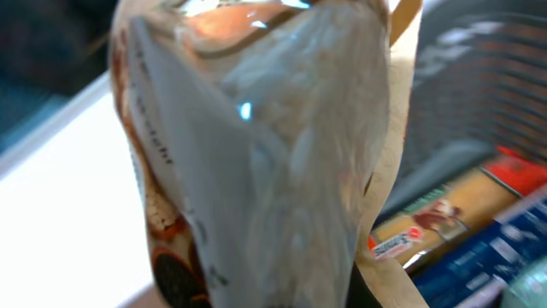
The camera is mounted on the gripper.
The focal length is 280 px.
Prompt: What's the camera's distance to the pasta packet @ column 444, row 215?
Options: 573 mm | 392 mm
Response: 392 mm

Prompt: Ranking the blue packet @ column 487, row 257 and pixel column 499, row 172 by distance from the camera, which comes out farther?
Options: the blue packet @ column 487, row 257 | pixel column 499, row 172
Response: pixel column 499, row 172

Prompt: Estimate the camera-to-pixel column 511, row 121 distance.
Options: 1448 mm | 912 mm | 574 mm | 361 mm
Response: 361 mm

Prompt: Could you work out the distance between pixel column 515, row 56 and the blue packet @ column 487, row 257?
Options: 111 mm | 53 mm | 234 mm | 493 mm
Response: 234 mm

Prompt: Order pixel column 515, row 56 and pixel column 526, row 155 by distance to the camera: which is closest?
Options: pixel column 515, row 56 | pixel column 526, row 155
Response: pixel column 515, row 56

